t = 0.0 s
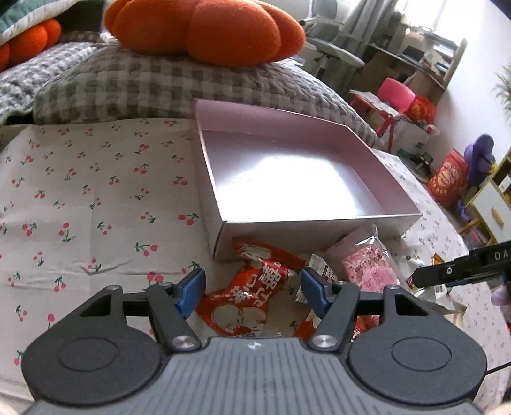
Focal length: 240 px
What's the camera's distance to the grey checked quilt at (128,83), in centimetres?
24.3
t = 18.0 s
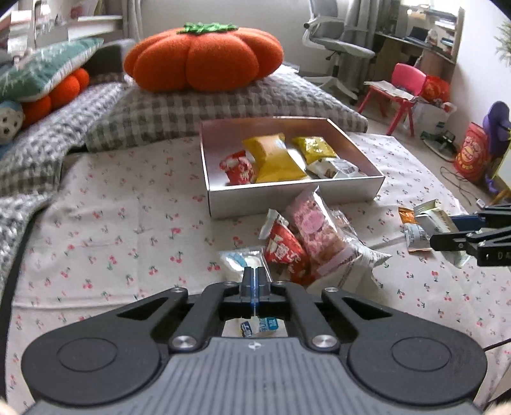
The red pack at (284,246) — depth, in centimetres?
23.3
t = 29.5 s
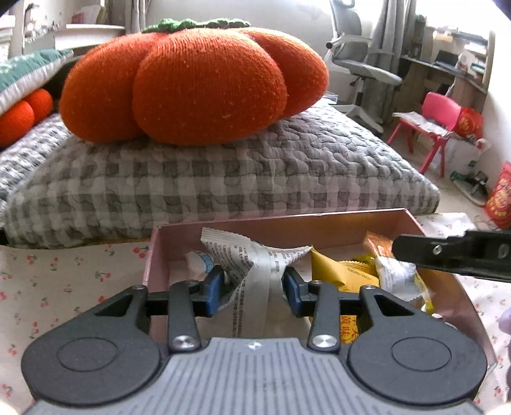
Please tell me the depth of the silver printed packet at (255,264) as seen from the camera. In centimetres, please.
12.6
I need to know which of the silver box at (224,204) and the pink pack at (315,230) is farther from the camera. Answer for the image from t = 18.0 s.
silver box
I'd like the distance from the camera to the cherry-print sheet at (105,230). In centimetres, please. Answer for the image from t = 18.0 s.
27.0
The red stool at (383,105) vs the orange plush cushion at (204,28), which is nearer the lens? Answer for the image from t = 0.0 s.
orange plush cushion
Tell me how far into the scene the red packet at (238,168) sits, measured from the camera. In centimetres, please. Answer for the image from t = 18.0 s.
31.8
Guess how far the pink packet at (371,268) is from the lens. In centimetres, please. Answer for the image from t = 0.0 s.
16.2
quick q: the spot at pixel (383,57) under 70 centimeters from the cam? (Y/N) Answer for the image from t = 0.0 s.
N.
